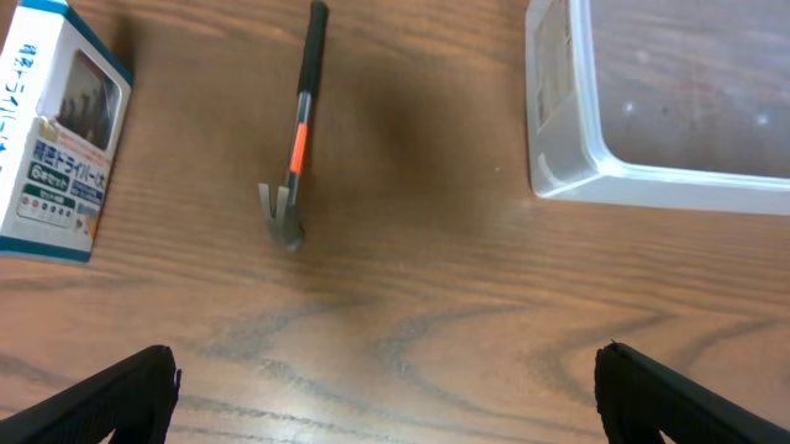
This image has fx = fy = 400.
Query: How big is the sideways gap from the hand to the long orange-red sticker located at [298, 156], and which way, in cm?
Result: 6.3 centimeters left
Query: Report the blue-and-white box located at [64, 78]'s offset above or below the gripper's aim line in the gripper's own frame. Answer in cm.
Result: 4.9 centimeters up
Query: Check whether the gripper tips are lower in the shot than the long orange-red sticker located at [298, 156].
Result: yes
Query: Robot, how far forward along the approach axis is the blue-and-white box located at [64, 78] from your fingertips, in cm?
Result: 15.1 centimeters
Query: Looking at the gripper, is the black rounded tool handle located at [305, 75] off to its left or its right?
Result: left
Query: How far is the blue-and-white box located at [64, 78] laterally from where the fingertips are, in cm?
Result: 17.6 centimeters left
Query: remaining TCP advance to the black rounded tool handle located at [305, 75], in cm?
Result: 22.2 centimeters
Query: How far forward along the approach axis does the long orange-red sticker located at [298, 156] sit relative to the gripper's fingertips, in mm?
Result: 175 millimeters
